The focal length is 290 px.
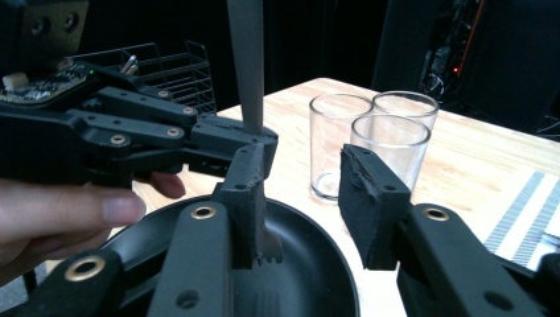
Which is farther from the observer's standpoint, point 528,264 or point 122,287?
point 528,264

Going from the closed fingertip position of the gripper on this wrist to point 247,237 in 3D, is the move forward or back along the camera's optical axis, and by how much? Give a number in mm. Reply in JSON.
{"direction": "back", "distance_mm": 39}

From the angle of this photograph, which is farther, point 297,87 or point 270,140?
point 297,87

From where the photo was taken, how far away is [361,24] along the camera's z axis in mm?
1353

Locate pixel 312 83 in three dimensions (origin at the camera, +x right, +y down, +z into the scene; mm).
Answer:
(77, -174, 668)

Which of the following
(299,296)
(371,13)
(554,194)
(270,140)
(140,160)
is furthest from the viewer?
(371,13)

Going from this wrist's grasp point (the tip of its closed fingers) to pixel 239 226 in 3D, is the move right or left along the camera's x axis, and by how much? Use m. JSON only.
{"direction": "left", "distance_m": 0.019}

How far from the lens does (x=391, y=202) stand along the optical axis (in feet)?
0.24

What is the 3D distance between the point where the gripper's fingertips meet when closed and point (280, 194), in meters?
0.23

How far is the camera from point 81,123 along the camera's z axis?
0.11 meters

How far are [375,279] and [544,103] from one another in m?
1.56

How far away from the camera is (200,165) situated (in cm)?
13.8

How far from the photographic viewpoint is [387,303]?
225mm

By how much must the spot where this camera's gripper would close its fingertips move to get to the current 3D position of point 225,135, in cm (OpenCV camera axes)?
(-3.5, -1.7, 2.4)

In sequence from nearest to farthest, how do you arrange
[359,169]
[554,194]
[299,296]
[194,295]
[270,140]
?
1. [194,295]
2. [359,169]
3. [270,140]
4. [299,296]
5. [554,194]

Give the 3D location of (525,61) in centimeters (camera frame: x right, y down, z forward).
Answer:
(118.7, -46.9, 137.5)

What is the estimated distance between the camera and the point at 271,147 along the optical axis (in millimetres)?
141

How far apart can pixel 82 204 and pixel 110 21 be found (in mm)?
1072

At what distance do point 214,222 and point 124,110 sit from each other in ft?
0.37

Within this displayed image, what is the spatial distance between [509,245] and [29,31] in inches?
14.76

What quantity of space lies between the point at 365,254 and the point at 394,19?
1.51m

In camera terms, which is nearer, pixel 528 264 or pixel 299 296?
pixel 299 296

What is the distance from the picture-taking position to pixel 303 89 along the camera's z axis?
0.64 m

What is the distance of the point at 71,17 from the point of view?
13.9 cm

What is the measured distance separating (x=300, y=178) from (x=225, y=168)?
0.766ft

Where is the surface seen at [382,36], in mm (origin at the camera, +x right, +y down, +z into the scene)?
(477, -566, 1322)

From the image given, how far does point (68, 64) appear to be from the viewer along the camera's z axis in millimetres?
150
